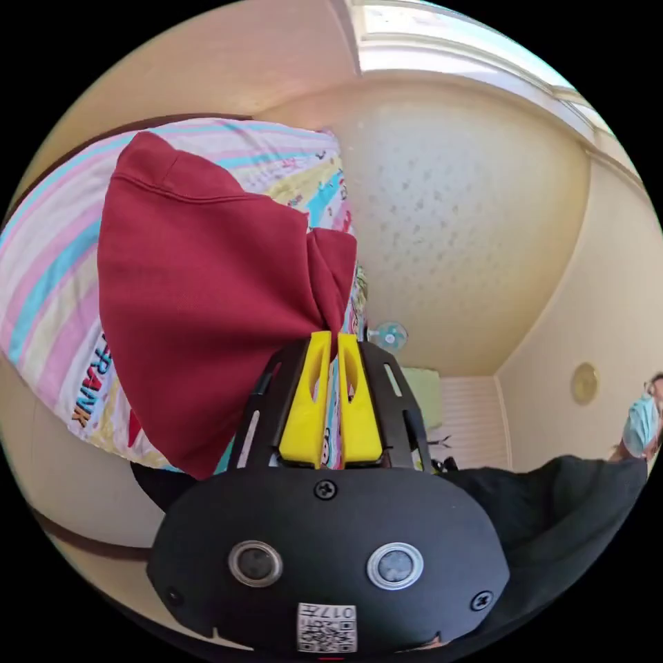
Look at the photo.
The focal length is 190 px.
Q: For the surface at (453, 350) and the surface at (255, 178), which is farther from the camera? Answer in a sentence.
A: That's the surface at (453, 350).
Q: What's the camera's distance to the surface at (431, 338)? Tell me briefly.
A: 2.4 m or so.
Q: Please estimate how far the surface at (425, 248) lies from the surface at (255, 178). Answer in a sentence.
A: It's about 1.6 m.
